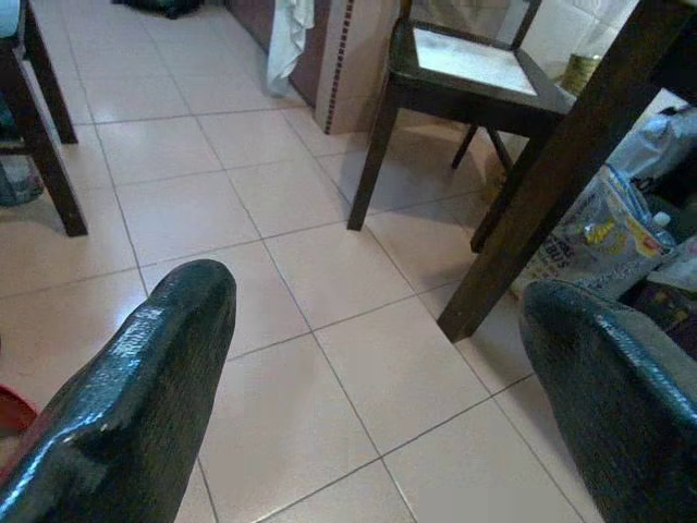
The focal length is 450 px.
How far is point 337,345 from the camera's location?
2.919 feet

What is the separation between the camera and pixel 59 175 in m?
0.820

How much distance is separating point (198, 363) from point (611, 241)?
98.1 centimetres

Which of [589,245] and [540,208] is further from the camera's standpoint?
[589,245]

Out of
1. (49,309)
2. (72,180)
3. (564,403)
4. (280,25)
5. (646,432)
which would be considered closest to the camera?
(646,432)

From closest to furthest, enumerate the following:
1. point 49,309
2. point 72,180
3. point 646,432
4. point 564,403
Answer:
point 646,432
point 564,403
point 49,309
point 72,180

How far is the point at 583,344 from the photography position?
3.10 inches

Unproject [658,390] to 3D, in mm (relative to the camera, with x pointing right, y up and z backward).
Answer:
(43, -19, -62)

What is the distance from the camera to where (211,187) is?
1095 millimetres

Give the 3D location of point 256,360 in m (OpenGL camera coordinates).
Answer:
(-0.181, -0.190, -0.835)

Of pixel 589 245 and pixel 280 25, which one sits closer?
pixel 589 245

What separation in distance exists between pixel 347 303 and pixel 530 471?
471 mm

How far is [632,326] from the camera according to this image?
74 mm

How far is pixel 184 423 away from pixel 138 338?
1.6 cm

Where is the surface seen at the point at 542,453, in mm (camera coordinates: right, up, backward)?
(360, -369, -835)

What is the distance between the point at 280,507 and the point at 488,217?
78.7 cm

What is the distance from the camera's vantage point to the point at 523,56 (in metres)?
1.066

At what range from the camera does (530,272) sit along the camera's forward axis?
40.72 inches

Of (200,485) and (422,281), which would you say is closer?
(200,485)

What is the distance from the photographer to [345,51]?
1.180 meters

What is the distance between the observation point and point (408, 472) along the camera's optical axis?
2.502 ft

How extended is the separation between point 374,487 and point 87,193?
869mm

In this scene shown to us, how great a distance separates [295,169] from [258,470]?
76.3 cm
